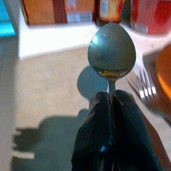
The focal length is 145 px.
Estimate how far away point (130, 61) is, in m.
0.13
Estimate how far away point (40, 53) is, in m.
0.27
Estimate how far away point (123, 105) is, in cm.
7.5
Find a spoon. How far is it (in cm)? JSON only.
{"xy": [111, 52], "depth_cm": 13.3}
